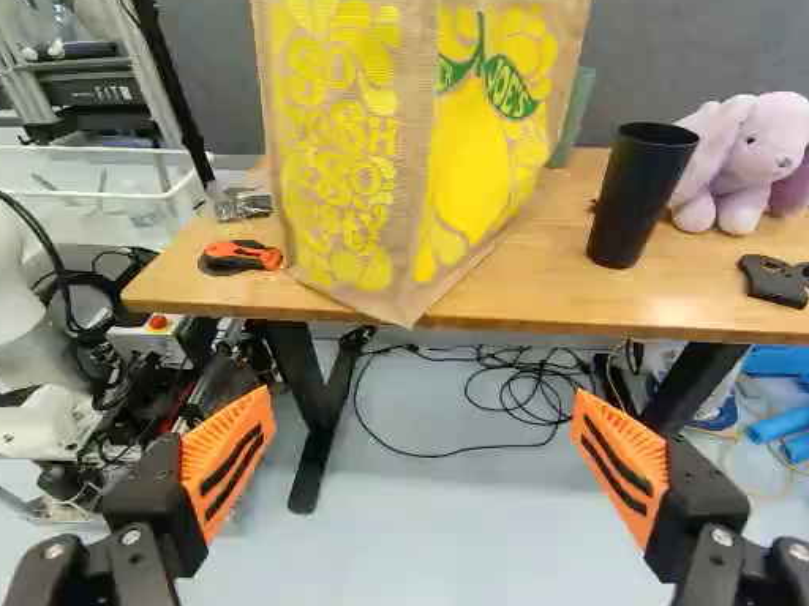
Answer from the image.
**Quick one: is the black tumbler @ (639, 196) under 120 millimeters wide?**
Yep.

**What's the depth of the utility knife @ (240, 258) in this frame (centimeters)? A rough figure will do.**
~47 centimeters.

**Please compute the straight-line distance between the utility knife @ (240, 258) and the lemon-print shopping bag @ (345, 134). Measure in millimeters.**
~226 millimeters.

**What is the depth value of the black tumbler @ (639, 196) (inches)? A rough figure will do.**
~18 inches.

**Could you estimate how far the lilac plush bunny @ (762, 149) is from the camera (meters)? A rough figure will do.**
~0.50 meters.

